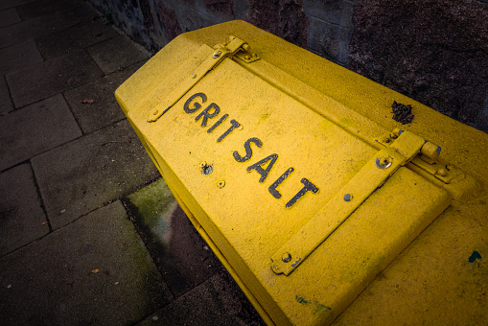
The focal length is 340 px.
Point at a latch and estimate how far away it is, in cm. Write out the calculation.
Position in the image: (348, 200)
Edge pixels: (273, 269), (417, 135)
Apparent size = sqrt((417 - 273)**2 + (269 - 135)**2) = 197 px
Real size ~ 36.0 cm
Depth = focal length * real size / apparent size = 340 * 36.0 / 197 = 62.1 cm
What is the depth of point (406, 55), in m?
0.89
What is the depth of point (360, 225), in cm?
60.9
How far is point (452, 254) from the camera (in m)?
0.57
